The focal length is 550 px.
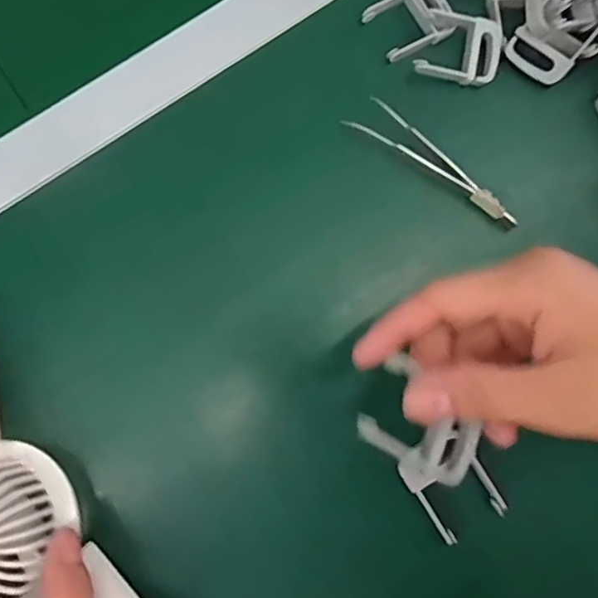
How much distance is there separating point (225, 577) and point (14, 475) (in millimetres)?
201

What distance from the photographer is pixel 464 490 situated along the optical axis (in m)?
0.442

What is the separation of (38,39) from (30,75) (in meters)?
0.050

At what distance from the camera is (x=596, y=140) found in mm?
340

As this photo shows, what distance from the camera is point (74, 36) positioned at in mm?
703

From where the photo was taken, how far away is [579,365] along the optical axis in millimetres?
225

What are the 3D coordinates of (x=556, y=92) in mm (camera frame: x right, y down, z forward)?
(153, -126, 334)

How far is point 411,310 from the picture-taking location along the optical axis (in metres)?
0.235

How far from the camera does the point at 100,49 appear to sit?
715 millimetres

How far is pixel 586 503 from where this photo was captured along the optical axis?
409mm

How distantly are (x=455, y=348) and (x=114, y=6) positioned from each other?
2.284ft

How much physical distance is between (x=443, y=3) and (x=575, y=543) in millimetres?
375

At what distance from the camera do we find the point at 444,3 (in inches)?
13.12

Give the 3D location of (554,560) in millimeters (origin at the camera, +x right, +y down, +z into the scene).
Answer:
(177, 181, 418)

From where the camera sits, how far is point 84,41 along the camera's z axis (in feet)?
2.324

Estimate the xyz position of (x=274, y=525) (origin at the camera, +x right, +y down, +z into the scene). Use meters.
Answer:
(-0.021, 0.172, 0.439)

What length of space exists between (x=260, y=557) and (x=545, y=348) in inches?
11.54
